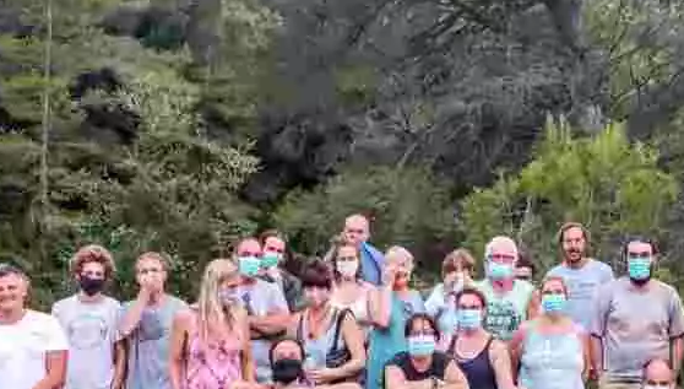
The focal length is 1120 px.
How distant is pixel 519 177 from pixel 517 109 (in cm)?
264

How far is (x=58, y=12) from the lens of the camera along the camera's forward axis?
2028 centimetres

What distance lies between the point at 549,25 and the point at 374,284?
688 cm

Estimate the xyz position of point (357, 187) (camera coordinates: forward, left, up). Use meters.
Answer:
(11.73, -0.16, 0.07)

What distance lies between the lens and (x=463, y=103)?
455 inches

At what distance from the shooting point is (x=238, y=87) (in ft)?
56.5

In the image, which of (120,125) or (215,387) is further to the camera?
(120,125)

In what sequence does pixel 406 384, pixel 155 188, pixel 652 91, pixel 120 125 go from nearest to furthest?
pixel 406 384
pixel 652 91
pixel 155 188
pixel 120 125

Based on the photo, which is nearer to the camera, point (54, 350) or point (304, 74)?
point (54, 350)

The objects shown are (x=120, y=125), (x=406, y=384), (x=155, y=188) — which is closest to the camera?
(x=406, y=384)

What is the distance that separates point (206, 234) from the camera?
19443 mm

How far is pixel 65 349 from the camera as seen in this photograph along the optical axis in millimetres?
5201

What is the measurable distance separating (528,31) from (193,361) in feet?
26.2

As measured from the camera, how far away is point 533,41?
40.8ft

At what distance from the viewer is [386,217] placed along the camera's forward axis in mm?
11398

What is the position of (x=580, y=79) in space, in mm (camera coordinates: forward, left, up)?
(11625, -2467, 1188)

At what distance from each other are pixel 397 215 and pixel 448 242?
0.57 meters

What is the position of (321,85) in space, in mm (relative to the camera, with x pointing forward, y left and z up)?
(12418, 217, 1188)

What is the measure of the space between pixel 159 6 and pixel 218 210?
19.0 feet

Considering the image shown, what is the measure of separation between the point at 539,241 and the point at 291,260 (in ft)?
11.1

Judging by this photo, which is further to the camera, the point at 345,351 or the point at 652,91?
the point at 652,91

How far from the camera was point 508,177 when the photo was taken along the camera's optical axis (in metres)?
9.95

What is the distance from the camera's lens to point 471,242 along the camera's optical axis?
29.9ft
